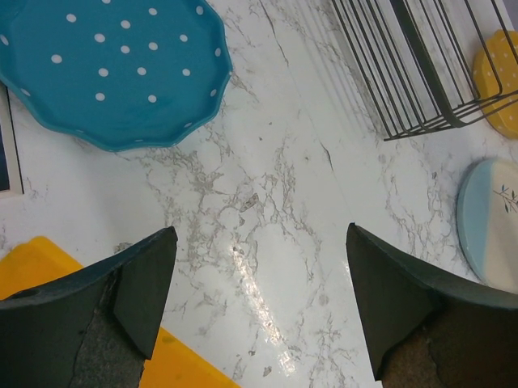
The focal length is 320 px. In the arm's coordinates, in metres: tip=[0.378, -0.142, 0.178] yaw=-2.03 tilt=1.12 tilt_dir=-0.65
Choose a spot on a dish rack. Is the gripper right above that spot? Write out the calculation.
Dish rack: pixel (414, 48)
Where the gripper would land: (197, 248)
Offset right in the picture ≈ 0.176 m
Offset up in the picture ≈ 0.184 m
Picture right, in the arm's axes = (cos(yaw), sin(yaw)) = (cos(-2.03), sin(-2.03)) = (-0.443, -0.896)
Picture up, in the arm's axes = (-sin(yaw), cos(yaw)) = (0.896, -0.443)
Move = offset right × picture right + offset up × picture up = 0.176 × (-0.443, -0.896) + 0.184 × (0.896, -0.443) = (0.087, -0.239) m
New position = tip + move = (0.378, -0.142) + (0.087, -0.239) = (0.465, -0.381) m
Length of the move = √(0.087² + (-0.239)²) = 0.254 m
Lined up (within 0.02 m)? 0.254 ≥ 0.02, so no
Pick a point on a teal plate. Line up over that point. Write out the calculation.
Teal plate: pixel (119, 74)
Where the gripper would land: (197, 248)
Offset right in the picture ≈ -0.082 m
Offset up in the picture ≈ 0.154 m
Picture right, in the arm's axes = (cos(yaw), sin(yaw)) = (cos(-2.03), sin(-2.03)) = (-0.443, -0.896)
Picture up, in the arm's axes = (-sin(yaw), cos(yaw)) = (0.896, -0.443)
Move = offset right × picture right + offset up × picture up = -0.082 × (-0.443, -0.896) + 0.154 × (0.896, -0.443) = (0.174, 0.005) m
New position = tip + move = (0.378, -0.142) + (0.174, 0.005) = (0.552, -0.137) m
Length of the move = √(0.174² + 0.005²) = 0.174 m
Lined up before moving (within 0.02 m)? 0.174 ≥ 0.02, so no
